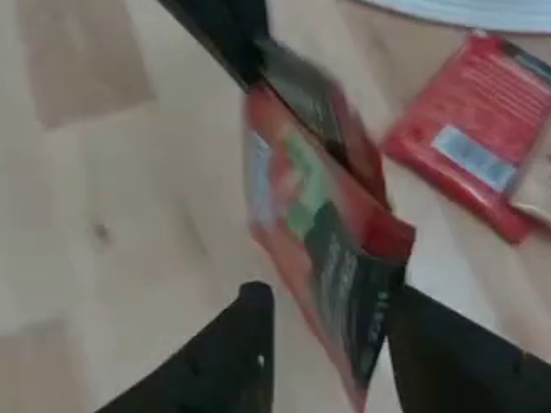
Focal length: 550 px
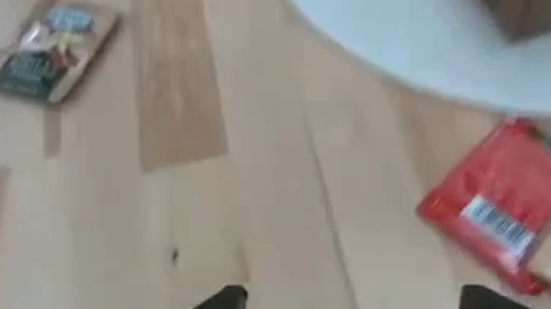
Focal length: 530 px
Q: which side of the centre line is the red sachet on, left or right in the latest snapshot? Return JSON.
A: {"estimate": "right"}
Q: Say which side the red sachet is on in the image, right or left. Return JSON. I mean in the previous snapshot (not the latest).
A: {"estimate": "right"}
